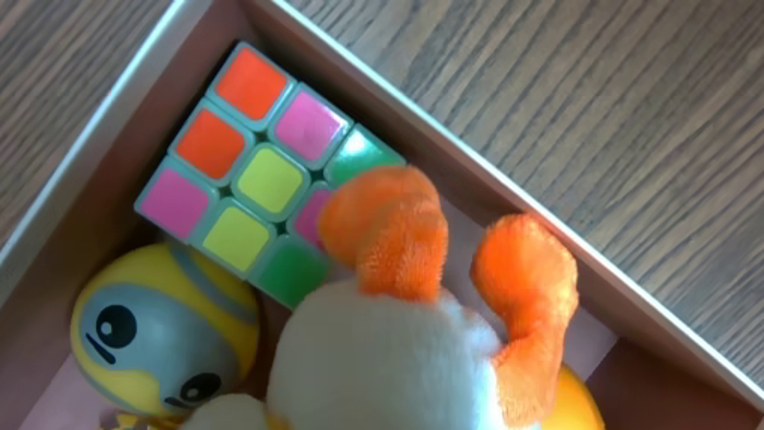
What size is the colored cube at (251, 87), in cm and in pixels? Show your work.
Actual size ≈ 1.8 cm
Opposite edges: (222, 67), (279, 106)
Size in the image = √((279 − 222)² + (106 − 67)²) = 69 px
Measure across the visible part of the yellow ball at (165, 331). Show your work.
Actual size ≈ 5.3 cm
Opposite edges: (94, 278), (236, 385)
Size in the image = √((236 − 94)² + (385 − 278)²) = 178 px
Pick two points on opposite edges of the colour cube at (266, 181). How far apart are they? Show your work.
Actual size ≈ 5.4 cm
Opposite edges: (214, 259), (322, 100)
Size in the image = √((322 − 214)² + (259 − 100)²) = 192 px
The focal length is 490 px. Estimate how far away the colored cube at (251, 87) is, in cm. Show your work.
Depth = focal length × actual size / size in the image = 490 × 1.8 / 69 = 12.8 cm
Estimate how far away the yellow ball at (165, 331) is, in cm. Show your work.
Depth = focal length × actual size / size in the image = 490 × 5.3 / 178 = 14.6 cm
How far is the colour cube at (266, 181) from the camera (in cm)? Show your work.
Depth = focal length × actual size / size in the image = 490 × 5.4 / 192 = 13.8 cm
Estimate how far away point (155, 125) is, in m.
0.123
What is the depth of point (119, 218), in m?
0.145
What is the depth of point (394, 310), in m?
0.089
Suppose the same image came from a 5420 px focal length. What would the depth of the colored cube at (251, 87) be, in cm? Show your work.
Depth = focal length × actual size / size in the image = 5420 × 1.8 / 69 = 141.4 cm
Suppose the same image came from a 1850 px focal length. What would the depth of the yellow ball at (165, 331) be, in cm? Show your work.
Depth = focal length × actual size / size in the image = 1850 × 5.3 / 178 = 55.1 cm
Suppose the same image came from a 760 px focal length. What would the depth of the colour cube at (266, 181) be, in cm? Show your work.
Depth = focal length × actual size / size in the image = 760 × 5.4 / 192 = 21.4 cm
